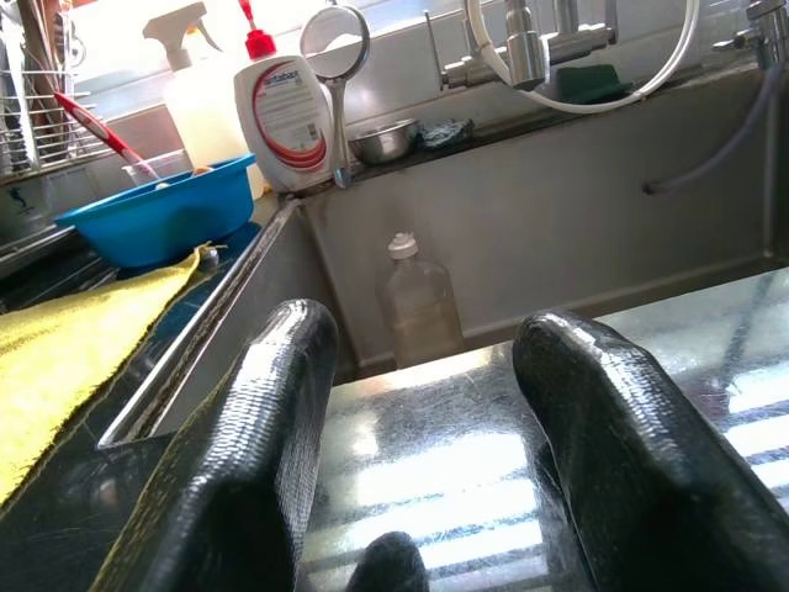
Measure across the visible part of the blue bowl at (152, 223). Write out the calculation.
Real size ≈ 13.4 cm
Opposite edges: (92, 244), (250, 192)
Size in the image = sqrt((250 - 92)^2 + (244 - 192)^2) = 166 px
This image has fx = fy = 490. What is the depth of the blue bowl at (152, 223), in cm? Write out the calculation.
Distance = focal length * real size / size in the image = 490 * 13.4 / 166 = 39.6 cm
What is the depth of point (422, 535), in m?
0.096
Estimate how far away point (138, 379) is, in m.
0.210
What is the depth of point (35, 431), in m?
0.182
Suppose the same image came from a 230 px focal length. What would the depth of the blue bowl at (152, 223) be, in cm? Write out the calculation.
Distance = focal length * real size / size in the image = 230 * 13.4 / 166 = 18.6 cm
